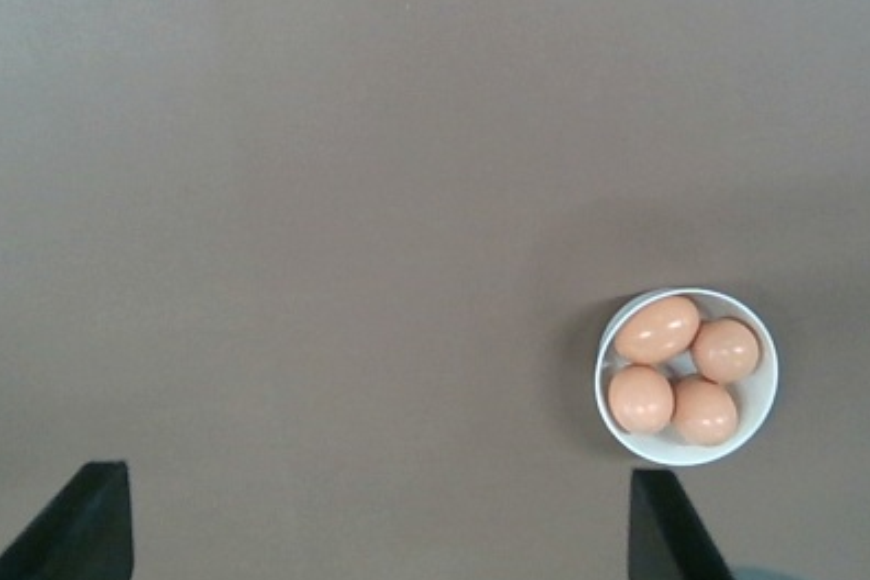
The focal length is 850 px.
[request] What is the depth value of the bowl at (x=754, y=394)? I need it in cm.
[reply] 55.3
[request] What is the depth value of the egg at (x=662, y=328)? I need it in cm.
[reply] 54.4
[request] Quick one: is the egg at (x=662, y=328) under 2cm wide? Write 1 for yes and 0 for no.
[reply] 0
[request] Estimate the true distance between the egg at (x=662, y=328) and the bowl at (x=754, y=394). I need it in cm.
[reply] 7.8
